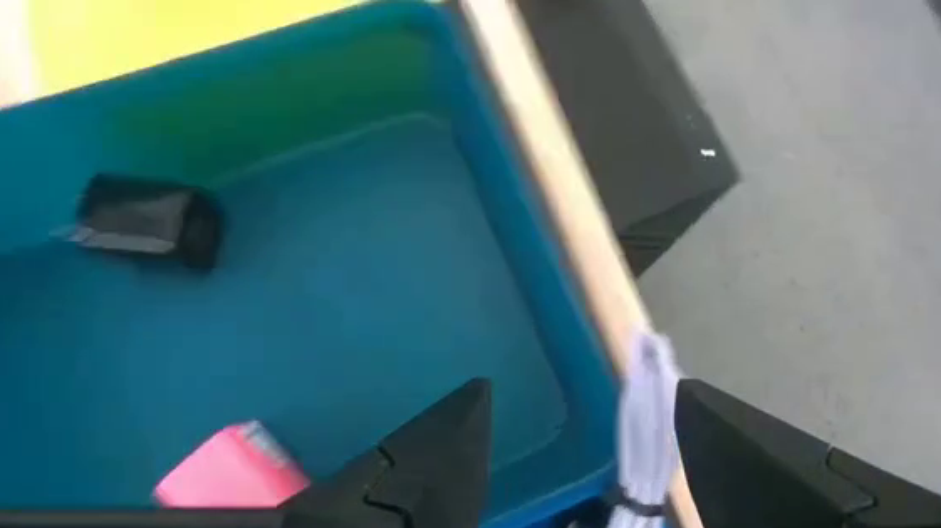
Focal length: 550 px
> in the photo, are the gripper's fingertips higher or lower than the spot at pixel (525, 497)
The gripper's fingertips are higher in the photo.
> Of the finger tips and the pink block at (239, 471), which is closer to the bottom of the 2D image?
The pink block at (239, 471) is nearer the bottom of the 2D image than the finger tips.
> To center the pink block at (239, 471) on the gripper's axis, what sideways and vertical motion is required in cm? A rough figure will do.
I'd say 11 cm to the left and 7 cm down.
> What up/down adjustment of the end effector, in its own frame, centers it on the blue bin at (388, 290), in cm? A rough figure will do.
In the tool frame, the vertical correction needed to align with the blue bin at (388, 290) is 2 cm down.
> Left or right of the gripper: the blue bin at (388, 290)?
My answer: left.
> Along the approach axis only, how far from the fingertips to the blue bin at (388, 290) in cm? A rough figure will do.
Something like 13 cm.
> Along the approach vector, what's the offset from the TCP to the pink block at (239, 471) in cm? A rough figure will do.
6 cm from the fingertips.
